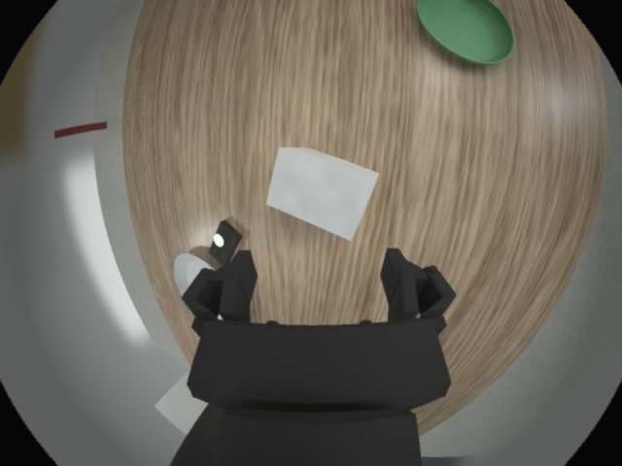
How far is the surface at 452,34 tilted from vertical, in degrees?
90 deg
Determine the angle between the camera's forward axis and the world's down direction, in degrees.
30 deg
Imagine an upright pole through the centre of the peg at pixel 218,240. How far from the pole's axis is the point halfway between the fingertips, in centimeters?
20 cm
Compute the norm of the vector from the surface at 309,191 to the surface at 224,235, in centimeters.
19 cm
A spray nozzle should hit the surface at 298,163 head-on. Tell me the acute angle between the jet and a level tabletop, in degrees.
90 deg
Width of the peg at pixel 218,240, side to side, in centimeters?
2 cm
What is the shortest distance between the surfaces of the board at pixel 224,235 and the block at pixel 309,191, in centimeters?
11 cm
